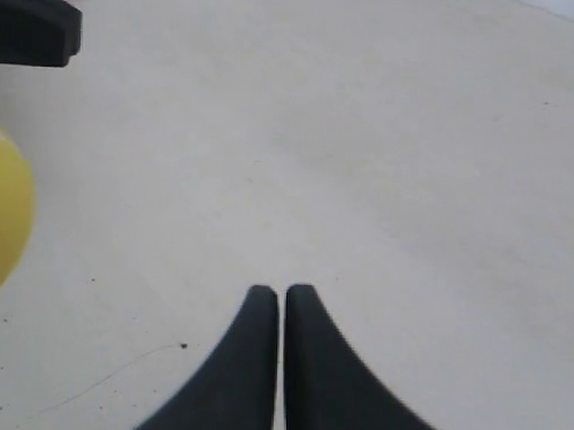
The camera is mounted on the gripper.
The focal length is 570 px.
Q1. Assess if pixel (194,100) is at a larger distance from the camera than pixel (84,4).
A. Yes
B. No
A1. B.

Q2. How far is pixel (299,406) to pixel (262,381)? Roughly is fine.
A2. 6 millimeters

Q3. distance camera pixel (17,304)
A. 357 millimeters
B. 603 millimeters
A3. A.

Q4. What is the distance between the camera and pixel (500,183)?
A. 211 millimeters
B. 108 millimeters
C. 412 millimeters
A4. C.

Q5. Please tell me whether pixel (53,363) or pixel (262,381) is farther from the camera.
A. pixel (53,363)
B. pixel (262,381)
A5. A.

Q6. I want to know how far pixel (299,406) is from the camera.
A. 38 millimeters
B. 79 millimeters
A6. B.

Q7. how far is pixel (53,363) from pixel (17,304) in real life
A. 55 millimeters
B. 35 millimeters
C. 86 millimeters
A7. A.

